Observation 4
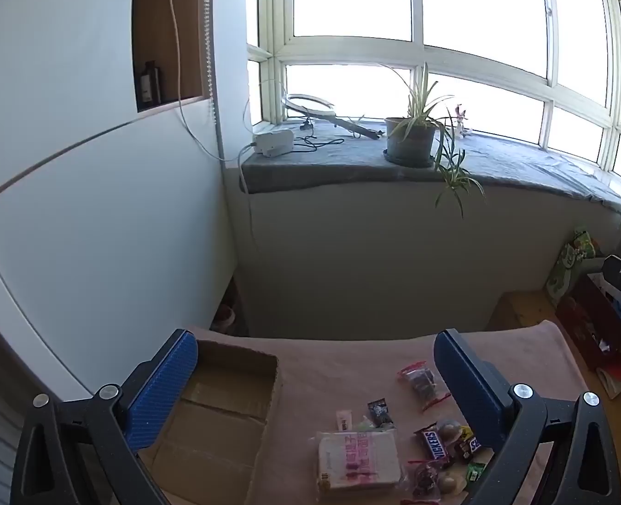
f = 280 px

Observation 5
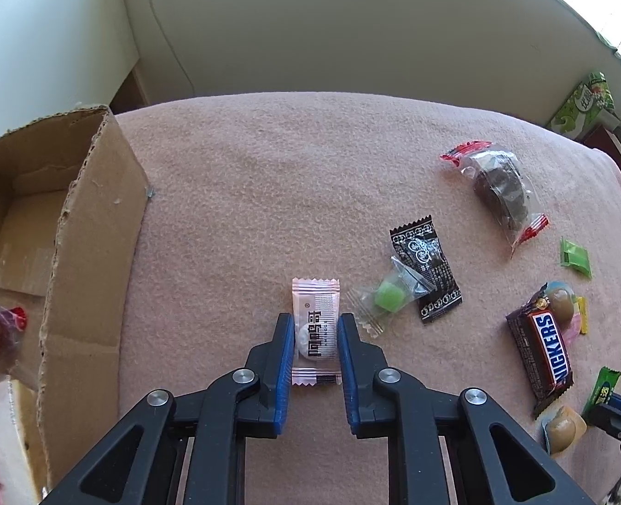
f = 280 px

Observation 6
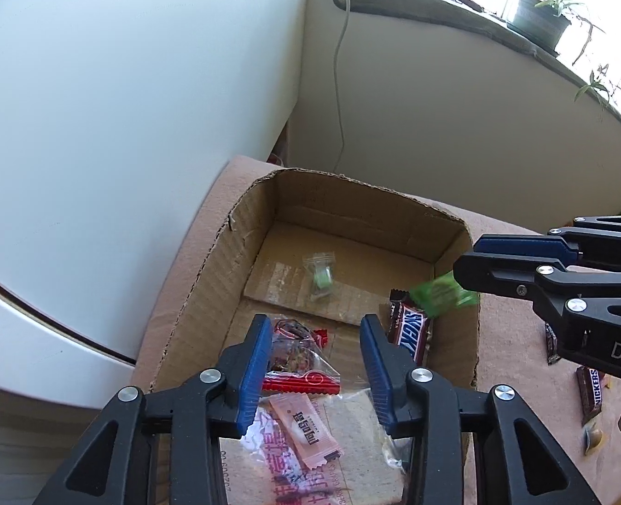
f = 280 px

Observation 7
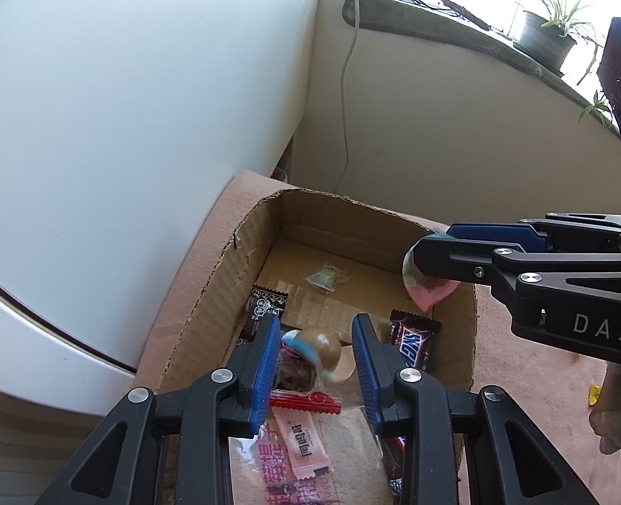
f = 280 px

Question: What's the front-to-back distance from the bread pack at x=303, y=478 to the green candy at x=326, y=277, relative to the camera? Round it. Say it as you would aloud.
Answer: Eleven centimetres.

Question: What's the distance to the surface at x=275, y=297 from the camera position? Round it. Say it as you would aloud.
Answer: Twenty-one centimetres.

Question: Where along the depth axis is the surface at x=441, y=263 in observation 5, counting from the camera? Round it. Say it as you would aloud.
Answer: Thirteen centimetres.

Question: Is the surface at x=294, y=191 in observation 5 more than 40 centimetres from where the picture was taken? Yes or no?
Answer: No.

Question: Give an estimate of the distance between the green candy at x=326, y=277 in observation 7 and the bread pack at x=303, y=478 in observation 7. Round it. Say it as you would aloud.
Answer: Fifteen centimetres.

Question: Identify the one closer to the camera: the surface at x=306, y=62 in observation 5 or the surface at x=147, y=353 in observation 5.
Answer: The surface at x=147, y=353 in observation 5.

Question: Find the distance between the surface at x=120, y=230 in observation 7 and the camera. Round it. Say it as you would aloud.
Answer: Fifteen centimetres.

